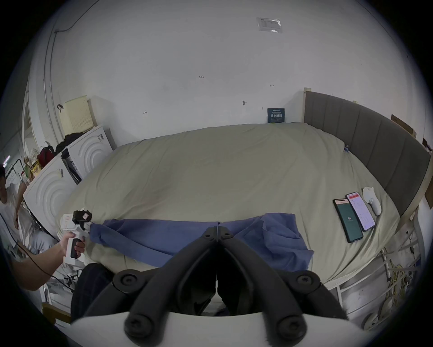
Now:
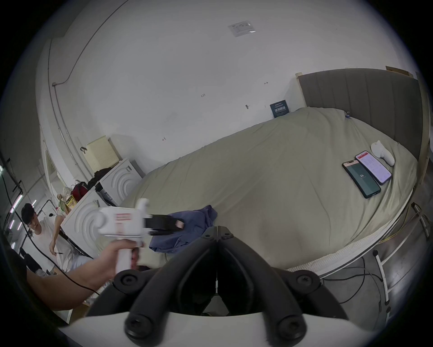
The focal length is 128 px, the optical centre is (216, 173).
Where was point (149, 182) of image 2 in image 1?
[118, 158]
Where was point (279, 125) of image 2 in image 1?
[273, 133]
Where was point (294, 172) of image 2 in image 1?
[285, 196]
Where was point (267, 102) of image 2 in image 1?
[266, 105]
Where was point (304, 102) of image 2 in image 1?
[302, 117]
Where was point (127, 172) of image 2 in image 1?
[99, 141]
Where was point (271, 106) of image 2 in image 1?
[269, 110]
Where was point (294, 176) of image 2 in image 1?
[284, 200]
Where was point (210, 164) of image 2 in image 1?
[190, 156]
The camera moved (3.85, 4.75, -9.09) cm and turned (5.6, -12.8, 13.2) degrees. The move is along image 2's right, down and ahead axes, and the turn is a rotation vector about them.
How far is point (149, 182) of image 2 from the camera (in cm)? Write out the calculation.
Same point in image 1: (118, 158)
Lens distortion: too large to triangulate
Depth ≈ 112.5 cm
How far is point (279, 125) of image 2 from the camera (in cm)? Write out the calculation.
Same point in image 1: (273, 133)
Lens distortion: too large to triangulate
Depth ≈ 82.4 cm
